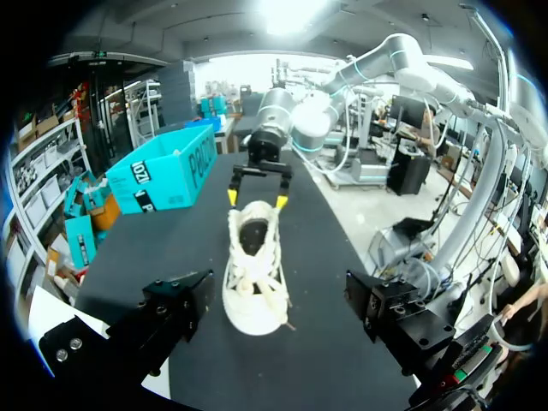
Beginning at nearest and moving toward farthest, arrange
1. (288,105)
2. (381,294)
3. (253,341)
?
(381,294) < (253,341) < (288,105)

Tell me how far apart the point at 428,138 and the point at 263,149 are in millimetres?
2688

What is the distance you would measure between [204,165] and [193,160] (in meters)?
0.11

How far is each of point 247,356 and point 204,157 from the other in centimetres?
59.1

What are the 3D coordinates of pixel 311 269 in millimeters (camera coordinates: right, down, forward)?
(53, 103, 315)

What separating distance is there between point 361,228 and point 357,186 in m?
0.74

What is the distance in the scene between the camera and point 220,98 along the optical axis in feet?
5.39

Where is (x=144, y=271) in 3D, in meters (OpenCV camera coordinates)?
(-0.288, 0.124, 0.282)

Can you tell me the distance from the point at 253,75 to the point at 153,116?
3436mm

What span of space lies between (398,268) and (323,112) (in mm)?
909

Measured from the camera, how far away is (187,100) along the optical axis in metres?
1.34

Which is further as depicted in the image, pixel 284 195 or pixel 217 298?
pixel 284 195

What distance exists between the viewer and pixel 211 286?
9.9 cm

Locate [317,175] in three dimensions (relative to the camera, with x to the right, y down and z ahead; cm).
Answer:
(44.8, -47.6, 224.8)

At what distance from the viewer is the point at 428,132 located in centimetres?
172.3

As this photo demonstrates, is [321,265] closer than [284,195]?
Yes

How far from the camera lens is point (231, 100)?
4.99m

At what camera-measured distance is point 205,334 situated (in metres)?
0.21

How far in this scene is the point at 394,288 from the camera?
0.237ft

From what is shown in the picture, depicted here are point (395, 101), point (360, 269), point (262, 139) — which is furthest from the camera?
point (395, 101)

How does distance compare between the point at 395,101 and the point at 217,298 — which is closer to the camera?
the point at 217,298

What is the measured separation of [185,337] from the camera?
2.39 inches

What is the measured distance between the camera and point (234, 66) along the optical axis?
4.22 metres
